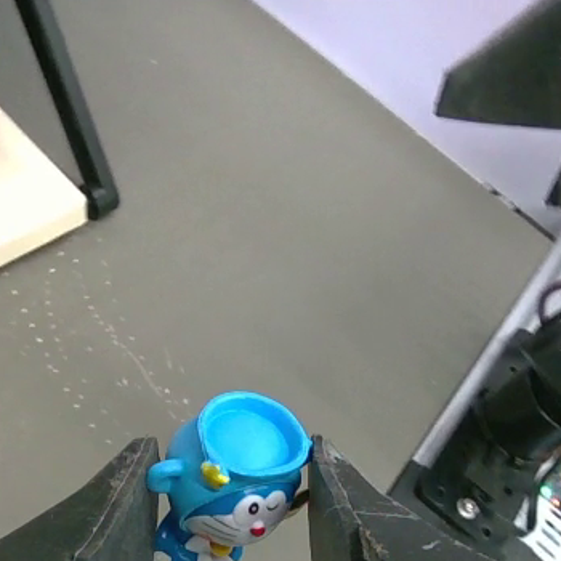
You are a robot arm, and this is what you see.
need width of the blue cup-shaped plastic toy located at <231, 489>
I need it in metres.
Approximately 0.027 m.

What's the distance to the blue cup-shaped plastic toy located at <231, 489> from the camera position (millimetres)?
Its depth is about 121 mm.

